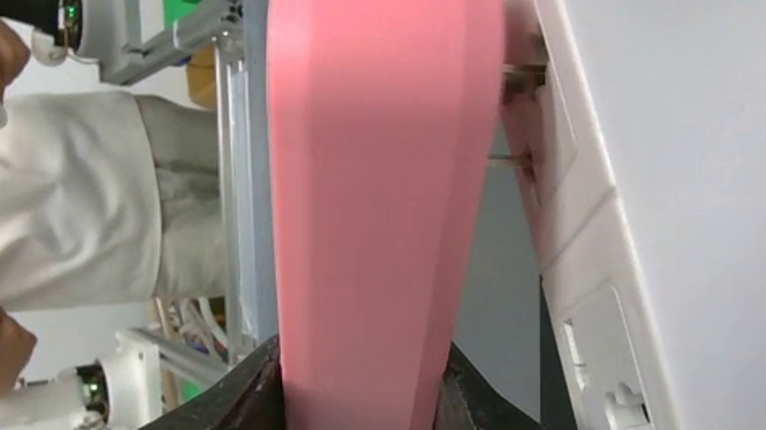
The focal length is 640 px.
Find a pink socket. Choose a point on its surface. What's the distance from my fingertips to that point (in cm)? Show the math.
Where the fingertips would meet: pixel (360, 349), depth ≈ 14.9 cm
Pink socket: pixel (371, 210), depth ≈ 9.0 cm
Ahead = object depth − fingertip depth = 9.0 − 14.9 = -5.9 cm
Right of the fingertips ≈ 0.4 cm
Down from the fingertips ≈ -2.7 cm
Straight-line distance = √(ahead² + right² + down²) = √((-5.9)² + 0.4² + (-2.7)²) = 6.5 cm
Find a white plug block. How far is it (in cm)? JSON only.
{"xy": [660, 129], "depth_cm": 7.1}
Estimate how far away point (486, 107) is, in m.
0.080
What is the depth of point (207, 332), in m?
1.533
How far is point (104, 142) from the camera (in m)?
0.920
